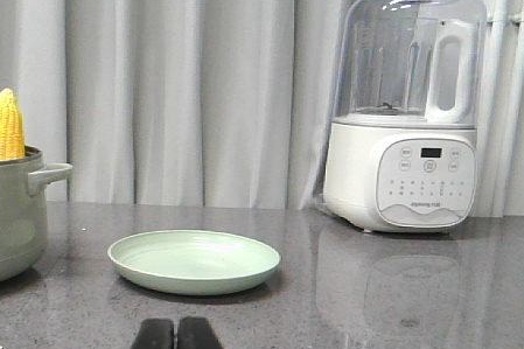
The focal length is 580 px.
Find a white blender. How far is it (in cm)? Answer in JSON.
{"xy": [402, 170], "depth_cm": 84.4}
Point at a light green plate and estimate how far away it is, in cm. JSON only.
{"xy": [183, 263], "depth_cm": 69.4}
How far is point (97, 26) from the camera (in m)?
1.016
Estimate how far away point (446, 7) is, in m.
0.856
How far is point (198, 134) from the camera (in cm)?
103.8
